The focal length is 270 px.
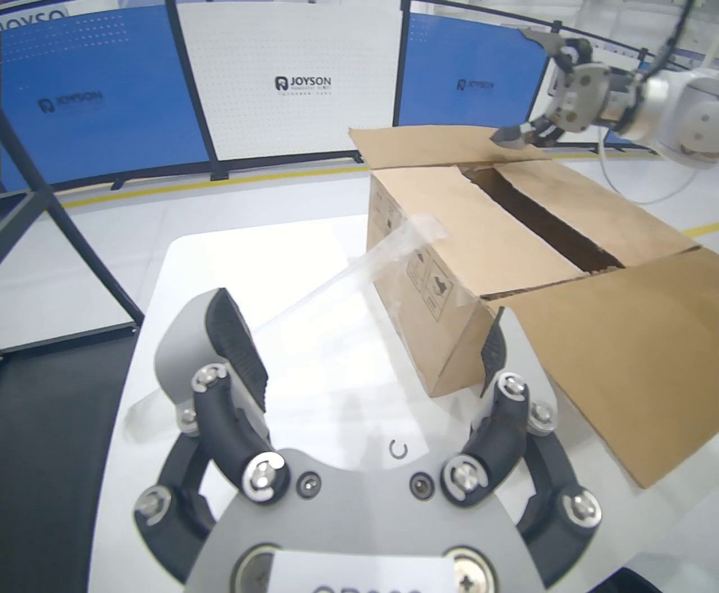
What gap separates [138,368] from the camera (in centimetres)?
30.9

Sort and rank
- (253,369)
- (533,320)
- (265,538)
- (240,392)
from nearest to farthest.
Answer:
(265,538) → (240,392) → (253,369) → (533,320)

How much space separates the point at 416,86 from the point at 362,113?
511 mm

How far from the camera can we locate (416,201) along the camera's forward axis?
282mm

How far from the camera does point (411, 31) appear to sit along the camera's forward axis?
1.90 m

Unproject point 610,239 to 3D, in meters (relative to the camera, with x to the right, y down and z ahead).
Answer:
(0.258, -0.061, 0.270)

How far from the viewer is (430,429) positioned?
28.0cm

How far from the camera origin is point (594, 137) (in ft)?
10.32

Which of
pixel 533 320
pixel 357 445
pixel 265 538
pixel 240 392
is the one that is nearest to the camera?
pixel 265 538

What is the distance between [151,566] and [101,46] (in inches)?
99.12

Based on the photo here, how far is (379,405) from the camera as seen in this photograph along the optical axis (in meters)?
0.29

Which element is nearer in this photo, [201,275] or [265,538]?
[265,538]

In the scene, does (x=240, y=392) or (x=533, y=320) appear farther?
(x=533, y=320)

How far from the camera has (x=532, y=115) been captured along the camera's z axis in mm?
2704

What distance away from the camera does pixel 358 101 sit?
211.6 cm

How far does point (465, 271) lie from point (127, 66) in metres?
2.47

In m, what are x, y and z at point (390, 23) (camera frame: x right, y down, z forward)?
(0.173, -1.982, 1.824)

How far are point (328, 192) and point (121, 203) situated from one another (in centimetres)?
147.9

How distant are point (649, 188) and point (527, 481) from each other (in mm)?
4040

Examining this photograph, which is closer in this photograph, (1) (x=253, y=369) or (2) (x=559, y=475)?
(2) (x=559, y=475)

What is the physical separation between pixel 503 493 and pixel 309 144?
2.52 m

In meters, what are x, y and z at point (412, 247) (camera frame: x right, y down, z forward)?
(0.041, -0.044, 0.238)

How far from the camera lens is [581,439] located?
277 millimetres
